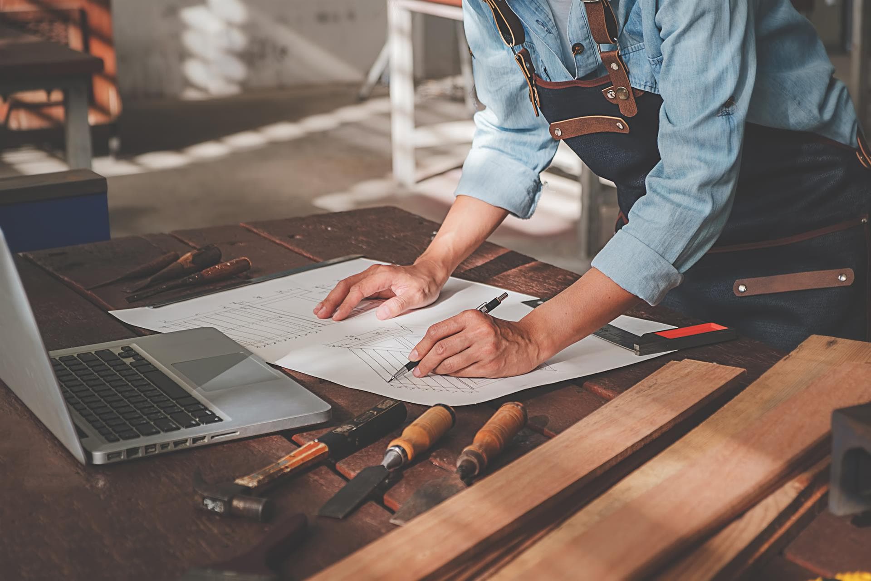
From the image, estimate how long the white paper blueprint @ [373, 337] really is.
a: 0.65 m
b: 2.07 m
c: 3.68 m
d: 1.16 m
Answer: a
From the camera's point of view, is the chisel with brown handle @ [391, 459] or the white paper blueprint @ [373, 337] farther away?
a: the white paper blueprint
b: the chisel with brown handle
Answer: a
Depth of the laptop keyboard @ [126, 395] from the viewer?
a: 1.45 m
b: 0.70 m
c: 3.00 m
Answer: a
